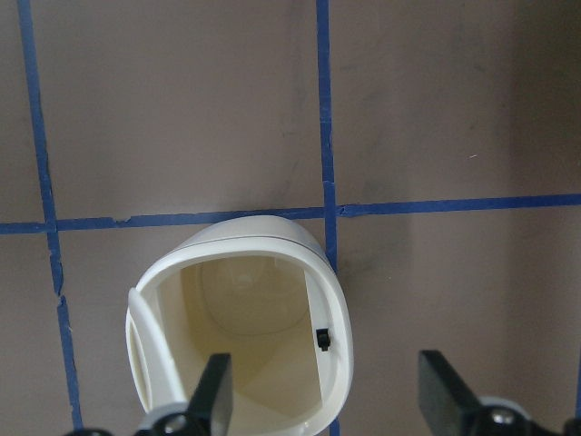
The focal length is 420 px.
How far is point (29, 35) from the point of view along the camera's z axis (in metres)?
0.336

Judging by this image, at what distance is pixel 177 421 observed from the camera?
0.348 ft

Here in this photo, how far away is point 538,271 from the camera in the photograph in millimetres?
376

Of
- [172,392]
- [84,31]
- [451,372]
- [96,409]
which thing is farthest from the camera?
[96,409]

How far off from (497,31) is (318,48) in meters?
0.147

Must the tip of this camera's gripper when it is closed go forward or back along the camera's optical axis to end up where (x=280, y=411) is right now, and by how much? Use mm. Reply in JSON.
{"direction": "forward", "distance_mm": 119}

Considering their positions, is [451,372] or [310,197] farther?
[310,197]

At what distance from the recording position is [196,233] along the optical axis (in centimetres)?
35.8

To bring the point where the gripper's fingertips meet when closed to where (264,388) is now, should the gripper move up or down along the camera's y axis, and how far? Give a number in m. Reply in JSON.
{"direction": "down", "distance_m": 0.070}

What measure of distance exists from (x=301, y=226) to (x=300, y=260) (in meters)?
0.130

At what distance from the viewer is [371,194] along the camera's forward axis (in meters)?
0.362

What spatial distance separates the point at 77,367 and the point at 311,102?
1.047ft

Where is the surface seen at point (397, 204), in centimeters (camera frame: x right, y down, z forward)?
(8.8, -0.9, 36.4)

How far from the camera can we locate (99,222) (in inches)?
14.28

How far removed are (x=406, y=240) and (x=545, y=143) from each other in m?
0.143

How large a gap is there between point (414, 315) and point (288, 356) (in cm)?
12.0

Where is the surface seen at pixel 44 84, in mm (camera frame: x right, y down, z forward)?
(-207, -107, 343)

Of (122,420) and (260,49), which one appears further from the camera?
(122,420)

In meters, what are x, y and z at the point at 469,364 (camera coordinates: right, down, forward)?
(0.162, 0.139, 0.390)

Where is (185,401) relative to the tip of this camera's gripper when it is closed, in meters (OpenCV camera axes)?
(-0.074, 0.047, 0.082)

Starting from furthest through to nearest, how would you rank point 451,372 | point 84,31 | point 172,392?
point 84,31
point 172,392
point 451,372

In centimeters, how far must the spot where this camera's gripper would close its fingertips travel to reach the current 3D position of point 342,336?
8.8

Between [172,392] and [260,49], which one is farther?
[260,49]

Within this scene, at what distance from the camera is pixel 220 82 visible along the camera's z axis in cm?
34.5

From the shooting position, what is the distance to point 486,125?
1.161 feet

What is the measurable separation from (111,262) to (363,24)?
0.964ft

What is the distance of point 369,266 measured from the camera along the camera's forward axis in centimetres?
37.3
